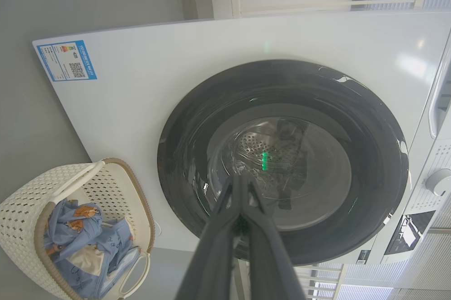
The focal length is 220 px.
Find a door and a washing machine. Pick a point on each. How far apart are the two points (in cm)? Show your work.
Door: pixel (183, 162), depth ≈ 42.8 cm
Washing machine: pixel (138, 94), depth ≈ 39.6 cm
Offset across the image ≈ 14.4 cm
Depth offset = 42.8 - 39.6 = 3.2 cm
Distance = √(offset across the image² + depth offset²) = √(14.4² + 3.2²) = 14.8 cm
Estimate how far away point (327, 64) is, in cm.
33.1
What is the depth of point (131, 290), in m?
0.457
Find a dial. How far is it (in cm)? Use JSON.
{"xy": [441, 182], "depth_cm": 39.5}
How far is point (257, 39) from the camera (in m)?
0.326
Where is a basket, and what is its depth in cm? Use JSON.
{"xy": [16, 207], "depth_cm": 33.0}
